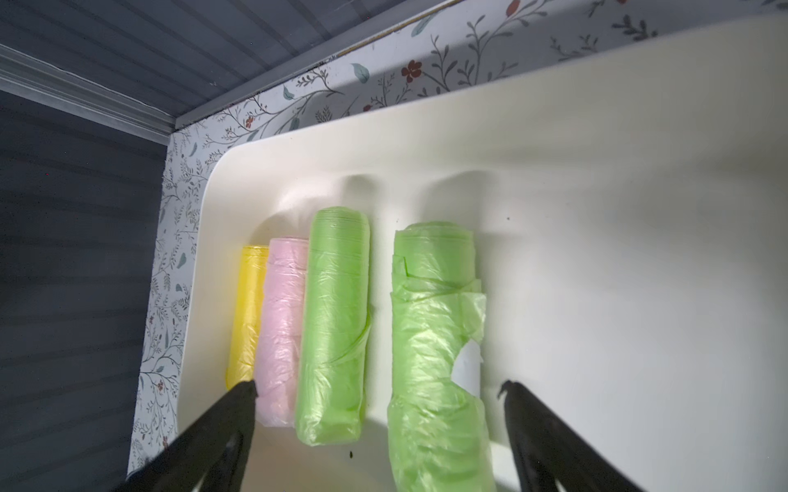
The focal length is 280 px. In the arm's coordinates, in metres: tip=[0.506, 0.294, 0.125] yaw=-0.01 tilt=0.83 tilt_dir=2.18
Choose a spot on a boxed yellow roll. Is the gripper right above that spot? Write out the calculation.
Boxed yellow roll: pixel (255, 253)
Where the gripper would land: (444, 364)
Error right in the picture ≈ -0.177 m
Error up in the picture ≈ 0.067 m
Picture right, in the arm's axes = (cos(yaw), sin(yaw)) = (cos(-0.01), sin(-0.01)) = (1.000, -0.010)
Picture up, in the arm's axes = (-sin(yaw), cos(yaw)) = (0.010, 1.000)
Move = error right · picture right + error up · picture up = -0.177 · (1.000, -0.010) + 0.067 · (0.010, 1.000) = (-0.176, 0.069) m
Target = tip + move = (0.506, 0.294) + (-0.176, 0.069) = (0.330, 0.363) m
Distance to move = √((-0.176)² + 0.069²) = 0.189 m
Lined up (within 0.02 m)? 0.189 ≥ 0.02, so no
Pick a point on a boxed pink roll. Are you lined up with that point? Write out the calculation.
Boxed pink roll: pixel (277, 357)
Where the gripper would land: (444, 364)
Error right in the picture ≈ -0.136 m
Error up in the picture ≈ -0.012 m, after correcting for the viewing angle (in raw pixels, the point is above the landing spot)
Picture right, in the arm's axes = (cos(yaw), sin(yaw)) = (cos(-0.01), sin(-0.01)) = (1.000, -0.010)
Picture up, in the arm's axes = (-sin(yaw), cos(yaw)) = (0.010, 1.000)
Move = error right · picture right + error up · picture up = -0.136 · (1.000, -0.010) + (-0.012) · (0.010, 1.000) = (-0.136, -0.011) m
Target = tip + move = (0.506, 0.294) + (-0.136, -0.011) = (0.370, 0.283) m
Distance to move = √((-0.136)² + (-0.011)²) = 0.136 m
Lined up (within 0.02 m)? 0.136 ≥ 0.02, so no
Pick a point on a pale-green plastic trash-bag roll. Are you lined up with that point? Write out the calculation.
Pale-green plastic trash-bag roll: pixel (329, 402)
Where the gripper would land: (444, 364)
Error right in the picture ≈ -0.083 m
Error up in the picture ≈ -0.034 m
Picture right, in the arm's axes = (cos(yaw), sin(yaw)) = (cos(-0.01), sin(-0.01)) = (1.000, -0.010)
Picture up, in the arm's axes = (-sin(yaw), cos(yaw)) = (0.010, 1.000)
Move = error right · picture right + error up · picture up = -0.083 · (1.000, -0.010) + (-0.034) · (0.010, 1.000) = (-0.083, -0.033) m
Target = tip + move = (0.506, 0.294) + (-0.083, -0.033) = (0.423, 0.261) m
Distance to move = √((-0.083)² + (-0.033)²) = 0.089 m
Lined up (within 0.02 m)? 0.089 ≥ 0.02, so no
